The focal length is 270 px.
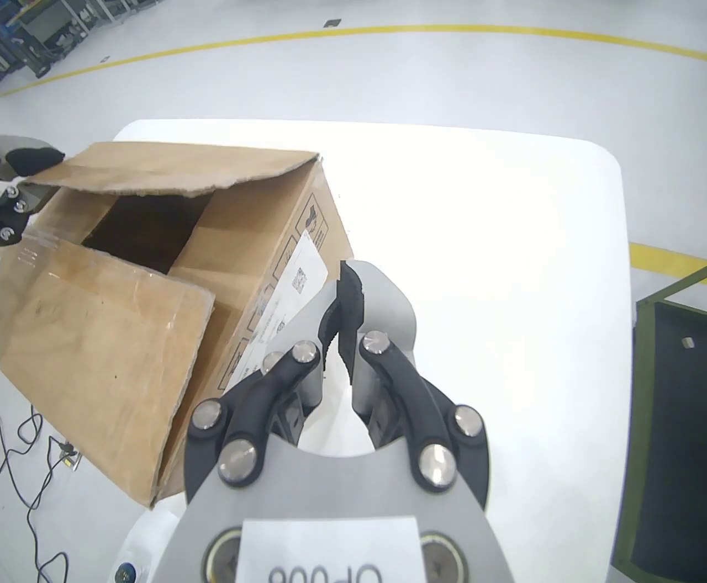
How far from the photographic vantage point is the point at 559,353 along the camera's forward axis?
251 mm

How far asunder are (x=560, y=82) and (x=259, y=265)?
1906mm

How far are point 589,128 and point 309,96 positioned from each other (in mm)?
1454

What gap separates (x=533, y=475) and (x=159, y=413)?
11.86 inches

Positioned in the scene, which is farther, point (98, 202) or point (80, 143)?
point (80, 143)

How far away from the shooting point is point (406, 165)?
1.261ft

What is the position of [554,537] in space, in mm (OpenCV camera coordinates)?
(184, 221, 197)

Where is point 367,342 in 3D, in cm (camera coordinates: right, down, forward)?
(0.8, 2.0, 8.6)

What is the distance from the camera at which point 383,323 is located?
0.097 metres

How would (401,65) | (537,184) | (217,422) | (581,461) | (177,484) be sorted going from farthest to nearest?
1. (401,65)
2. (537,184)
3. (581,461)
4. (177,484)
5. (217,422)

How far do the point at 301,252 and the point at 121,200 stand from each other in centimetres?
18.8

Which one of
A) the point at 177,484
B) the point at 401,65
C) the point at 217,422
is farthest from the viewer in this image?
the point at 401,65

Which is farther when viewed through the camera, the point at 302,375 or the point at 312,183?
the point at 312,183

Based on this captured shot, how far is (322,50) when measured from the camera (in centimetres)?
171.7

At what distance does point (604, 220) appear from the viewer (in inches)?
11.51

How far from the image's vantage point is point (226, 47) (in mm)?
1983

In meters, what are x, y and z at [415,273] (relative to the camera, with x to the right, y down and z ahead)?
(0.087, -0.009, 0.317)

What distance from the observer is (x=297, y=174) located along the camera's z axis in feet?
0.607

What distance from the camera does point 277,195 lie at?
0.185 metres

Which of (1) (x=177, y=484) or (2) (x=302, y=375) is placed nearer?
(2) (x=302, y=375)

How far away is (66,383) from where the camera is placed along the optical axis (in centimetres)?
16.5

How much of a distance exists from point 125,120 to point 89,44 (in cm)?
268.7

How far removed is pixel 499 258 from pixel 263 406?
0.316m
